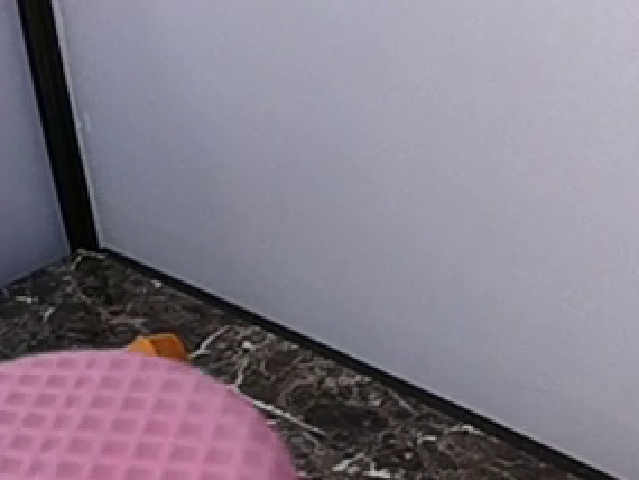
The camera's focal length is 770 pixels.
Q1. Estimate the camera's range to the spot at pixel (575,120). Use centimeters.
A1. roughly 48.1 centimeters

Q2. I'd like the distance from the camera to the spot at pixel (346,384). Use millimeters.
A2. roughly 642 millimeters

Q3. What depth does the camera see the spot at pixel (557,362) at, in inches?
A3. roughly 21.8 inches

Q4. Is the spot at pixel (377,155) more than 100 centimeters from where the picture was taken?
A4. nope

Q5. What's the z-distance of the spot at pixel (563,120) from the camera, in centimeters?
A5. roughly 48.6 centimeters

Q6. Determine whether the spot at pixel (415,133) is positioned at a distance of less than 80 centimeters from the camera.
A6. yep

